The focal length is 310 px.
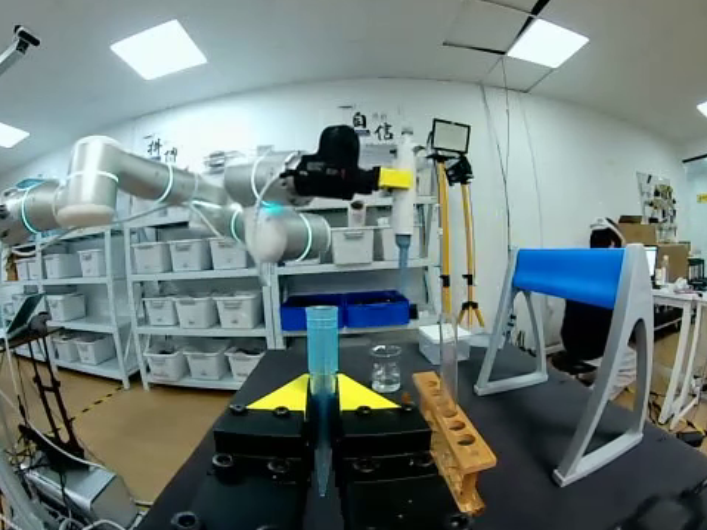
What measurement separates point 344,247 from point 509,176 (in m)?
1.827

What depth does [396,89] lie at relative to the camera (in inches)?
99.82

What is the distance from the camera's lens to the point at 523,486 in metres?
0.255

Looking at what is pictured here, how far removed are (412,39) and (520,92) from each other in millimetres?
1479

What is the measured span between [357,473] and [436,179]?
212.5 centimetres

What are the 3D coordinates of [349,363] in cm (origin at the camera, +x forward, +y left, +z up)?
(75.9, 0.9, -24.9)

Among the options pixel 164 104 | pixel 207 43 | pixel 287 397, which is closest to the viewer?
pixel 287 397

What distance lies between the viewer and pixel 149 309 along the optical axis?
207.0 centimetres

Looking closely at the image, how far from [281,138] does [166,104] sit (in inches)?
51.83

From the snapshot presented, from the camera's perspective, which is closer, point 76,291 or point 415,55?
point 415,55

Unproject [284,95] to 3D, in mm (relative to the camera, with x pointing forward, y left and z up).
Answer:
(2496, 604, 1556)

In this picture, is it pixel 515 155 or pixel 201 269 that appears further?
pixel 515 155

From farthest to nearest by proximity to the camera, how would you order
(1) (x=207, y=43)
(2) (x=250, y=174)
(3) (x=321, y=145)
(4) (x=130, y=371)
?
(4) (x=130, y=371), (1) (x=207, y=43), (2) (x=250, y=174), (3) (x=321, y=145)

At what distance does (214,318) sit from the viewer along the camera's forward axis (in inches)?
83.15

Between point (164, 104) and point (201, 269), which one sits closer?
point (201, 269)

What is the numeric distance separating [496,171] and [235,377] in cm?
282.6

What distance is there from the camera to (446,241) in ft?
6.376

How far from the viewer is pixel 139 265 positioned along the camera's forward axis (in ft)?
6.575

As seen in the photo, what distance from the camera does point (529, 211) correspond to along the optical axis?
2628 mm

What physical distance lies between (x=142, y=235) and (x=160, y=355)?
1.135 metres

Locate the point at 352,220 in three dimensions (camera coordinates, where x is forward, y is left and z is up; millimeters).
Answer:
(1919, 8, 275)

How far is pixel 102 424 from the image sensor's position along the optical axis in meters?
1.354

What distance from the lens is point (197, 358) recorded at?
2.041 m
